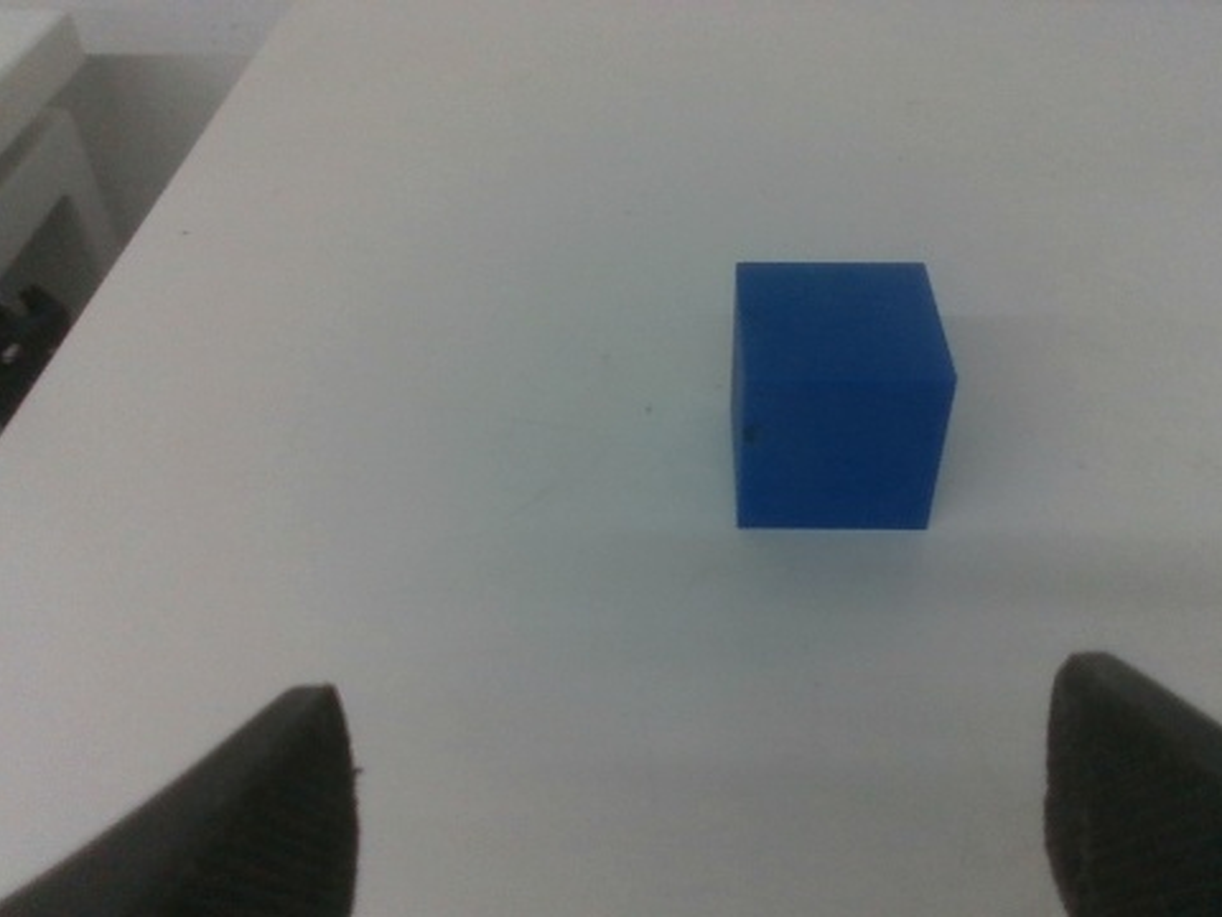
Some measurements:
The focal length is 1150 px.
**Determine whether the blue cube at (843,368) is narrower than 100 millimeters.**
yes

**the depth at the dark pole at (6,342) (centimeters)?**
about 44.9 centimeters

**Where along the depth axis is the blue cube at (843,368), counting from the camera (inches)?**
about 10.2 inches

